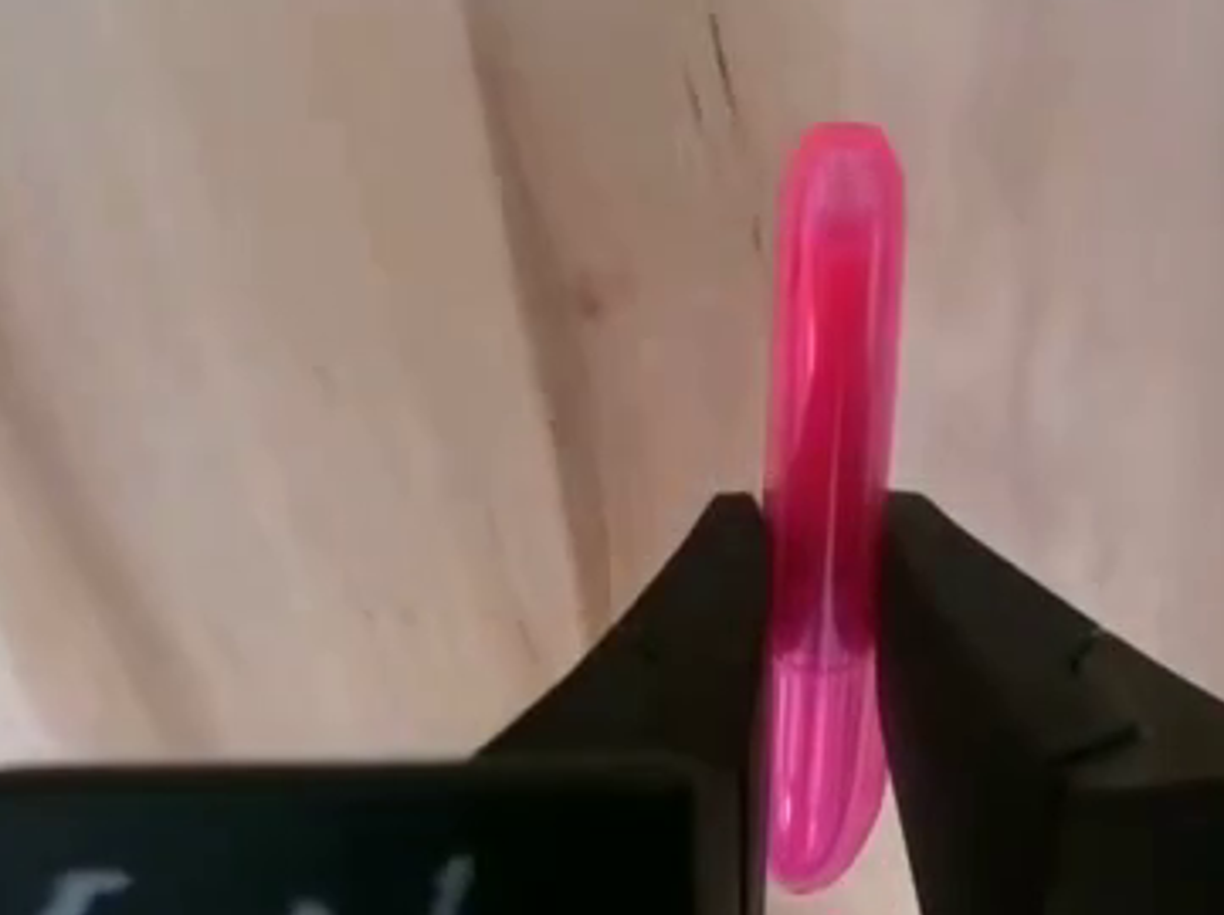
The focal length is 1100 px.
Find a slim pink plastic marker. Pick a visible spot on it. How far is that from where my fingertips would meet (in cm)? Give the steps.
Where the fingertips would meet: at (829, 554), depth ≈ 11.0 cm
Slim pink plastic marker: at (842, 205), depth ≈ 8.7 cm
Forward = object depth − fingertip depth = 8.7 − 11.0 = -2.3 cm
Right of the fingertips ≈ -0.1 cm
Down from the fingertips ≈ -3.1 cm
Distance = √(forward² + right² + down²) = √((-2.3)² + (-0.1)² + (-3.1)²) = 3.9 cm
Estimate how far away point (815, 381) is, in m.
0.09
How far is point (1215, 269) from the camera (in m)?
0.15
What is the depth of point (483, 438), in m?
0.16
